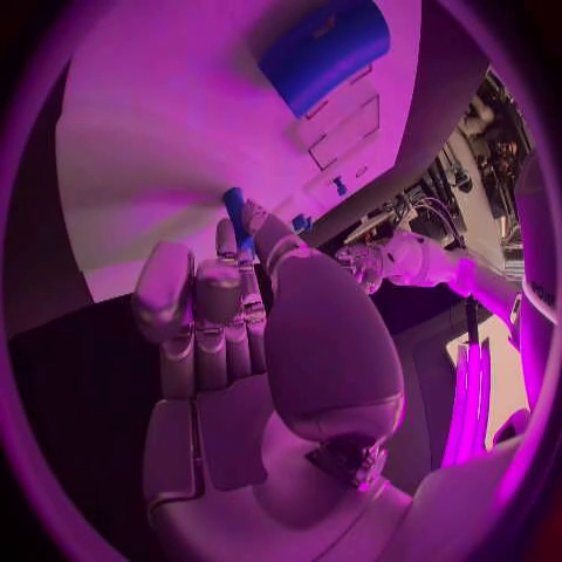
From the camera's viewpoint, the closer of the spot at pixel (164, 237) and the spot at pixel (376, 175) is the spot at pixel (164, 237).
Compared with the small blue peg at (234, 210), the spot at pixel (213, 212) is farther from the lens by 25 mm.
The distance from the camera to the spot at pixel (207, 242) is 180 mm.
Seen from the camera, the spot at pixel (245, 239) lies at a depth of 115 mm.
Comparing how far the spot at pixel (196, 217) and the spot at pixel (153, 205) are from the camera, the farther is the spot at pixel (196, 217).
